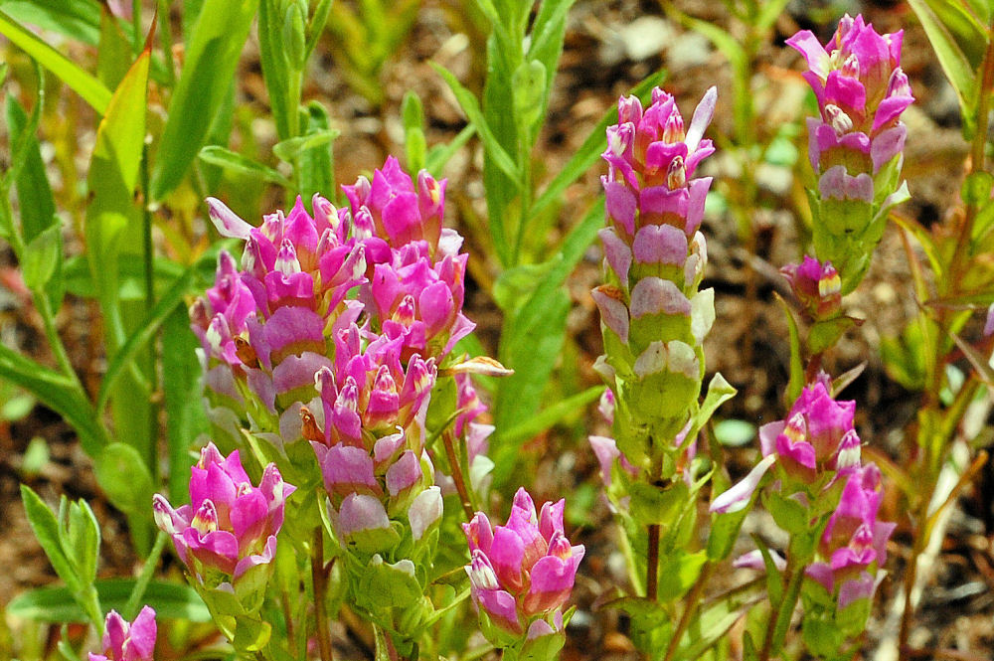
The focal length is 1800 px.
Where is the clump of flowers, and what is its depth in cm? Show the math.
Pixel: (653, 269)
Opposite edges: (650, 460), (659, 90)
Span in pixels = √((659 − 650)² + (460 − 90)²) = 370 px
Physical span ≈ 5.1 cm
Distance from the camera = focal length × physical span / span in pixels = 1800 × 5.1 / 370 = 24.8 cm
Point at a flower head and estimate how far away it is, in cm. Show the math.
Pixel: (521, 564)
Opposite edges: (507, 632), (530, 497)
Span in pixels = √((530 − 507)² + (632 − 497)²) = 137 px
Physical span ≈ 1.9 cm
Distance from the camera = focal length × physical span / span in pixels = 1800 × 1.9 / 137 = 25.0 cm
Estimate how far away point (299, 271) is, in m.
0.242
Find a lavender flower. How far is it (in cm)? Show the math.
Pixel: (855, 139)
Opposite edges: (851, 290), (857, 16)
Span in pixels = √((857 − 851)² + (290 − 16)²) = 274 px
Physical span ≈ 4.1 cm
Distance from the camera = focal length × physical span / span in pixels = 1800 × 4.1 / 274 = 26.9 cm
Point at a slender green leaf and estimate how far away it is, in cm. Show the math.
Pixel: (110, 598)
Opposite edges: (7, 604), (202, 600)
Span in pixels = √((202 − 7)² + (604 − 600)²) = 195 px
Physical span ≈ 3.7 cm
Distance from the camera = focal length × physical span / span in pixels = 1800 × 3.7 / 195 = 34.2 cm
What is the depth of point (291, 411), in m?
0.253
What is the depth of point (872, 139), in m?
0.266
